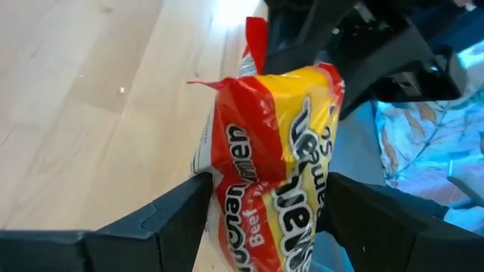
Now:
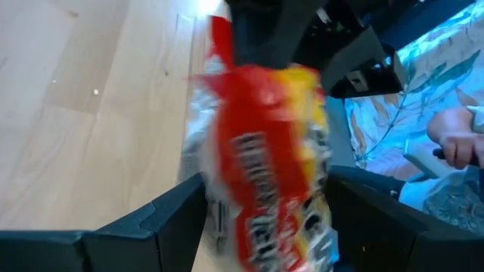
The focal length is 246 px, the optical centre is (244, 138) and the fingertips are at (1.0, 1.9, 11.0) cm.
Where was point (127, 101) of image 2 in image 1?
[154, 102]
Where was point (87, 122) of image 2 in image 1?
[110, 121]
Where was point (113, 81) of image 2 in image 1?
[140, 80]
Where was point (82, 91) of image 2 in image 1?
[107, 89]
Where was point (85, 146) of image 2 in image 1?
[106, 147]
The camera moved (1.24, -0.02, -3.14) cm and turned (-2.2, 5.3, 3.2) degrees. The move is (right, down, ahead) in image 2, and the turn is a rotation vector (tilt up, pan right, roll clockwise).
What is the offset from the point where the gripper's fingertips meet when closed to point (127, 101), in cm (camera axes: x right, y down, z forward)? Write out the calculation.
In image 1: (154, 102)
Lens distortion: small
With the camera's turn undone = (154, 102) rotated by (2.2, -5.3, -3.2) degrees = (124, 97)
Disparity in y = 97 - 101 = -4 px, too small to triangulate
Depth ≈ 28.3 cm
Right of the camera = (x - centre x) * depth / focal length = (127 - 244) * 28.3 / 246 = -13.5 cm
Down from the camera = (y - centre y) * depth / focal length = (101 - 138) * 28.3 / 246 = -4.3 cm
From the fingertips = (right, down, depth) - fingertips = (-13.5, -4.3, 28.3) - (1.0, 1.9, 11.0) = (-14.5, -6.2, 17.3) cm
Would the fingertips close on that exact spot? no
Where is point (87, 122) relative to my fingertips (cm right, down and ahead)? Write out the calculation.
In image 1: (110, 121)
Lens distortion: small, but the parallax is too slight for a reliable depth
Depth ≈ 25.0 cm
Right of the camera ≈ -16.1 cm
Down from the camera ≈ -1.7 cm
From the fingertips = (right, down, depth) - fingertips = (-16.1, -1.7, 25.0) - (1.0, 1.9, 11.0) = (-17.1, -3.6, 14.0) cm
Would the fingertips close on that exact spot? no
